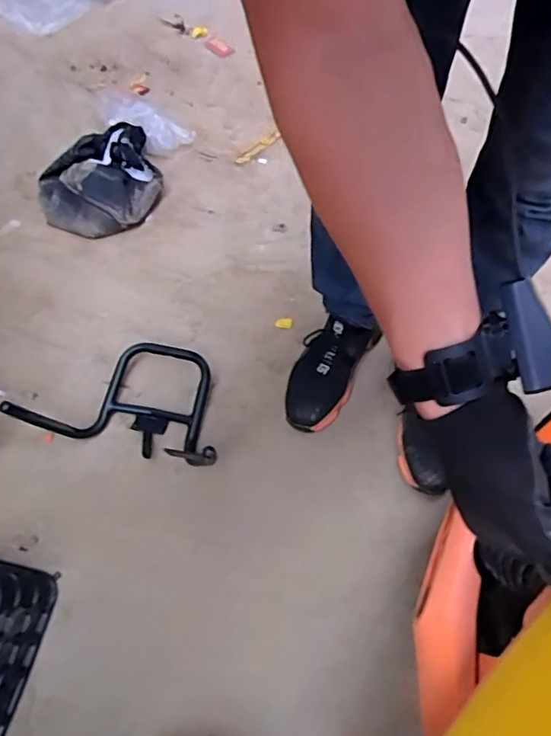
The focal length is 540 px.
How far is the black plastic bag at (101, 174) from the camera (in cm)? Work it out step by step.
Edge pixels: (45, 217), (161, 173)
Real size ≈ 27.5 cm
Size in the image = √((161 − 45)² + (217 − 173)²) = 124 px
Distance from the camera = focal length × real size / size in the image = 540 × 27.5 / 124 = 119.8 cm
